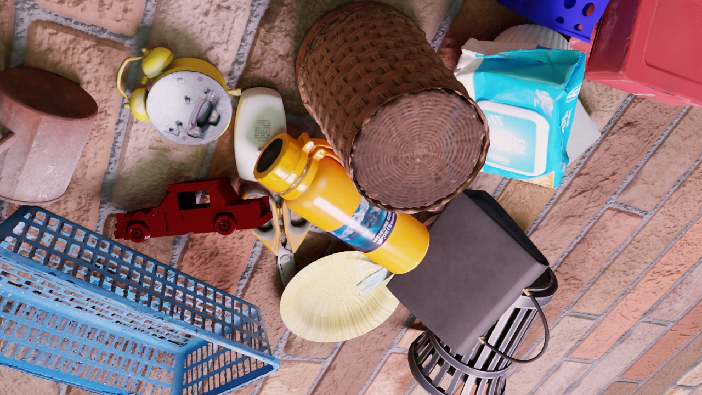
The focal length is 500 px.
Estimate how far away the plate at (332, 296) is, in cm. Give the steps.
Edge pixels: (280, 301), (399, 301)
Physical span across the view: about 17.7 cm
Span in the image = 399 - 280 = 119 px
Distance = focal length * physical span / span in the image = 500 * 17.7 / 119 = 74.4 cm
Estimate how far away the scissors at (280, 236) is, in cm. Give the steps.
Edge pixels: (245, 189), (294, 274)
Physical span across the view: about 13.6 cm
Span in the image = sqrt((294 - 245)^2 + (274 - 189)^2) = 98 px
Distance = focal length * physical span / span in the image = 500 * 13.6 / 98 = 69.4 cm
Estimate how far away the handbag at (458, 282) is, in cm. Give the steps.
Edge pixels: (513, 220), (420, 321)
Physical span across the view: about 17.5 cm
Span in the image = sqrt((513 - 420)^2 + (321 - 220)^2) = 137 px
Distance = focal length * physical span / span in the image = 500 * 17.5 / 137 = 63.9 cm
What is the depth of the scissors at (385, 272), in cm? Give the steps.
Edge pixels: (359, 289), (437, 216)
Physical span across the view: about 15.0 cm
Span in the image = sqrt((437 - 359)^2 + (289 - 216)^2) = 107 px
Distance = focal length * physical span / span in the image = 500 * 15.0 / 107 = 70.1 cm
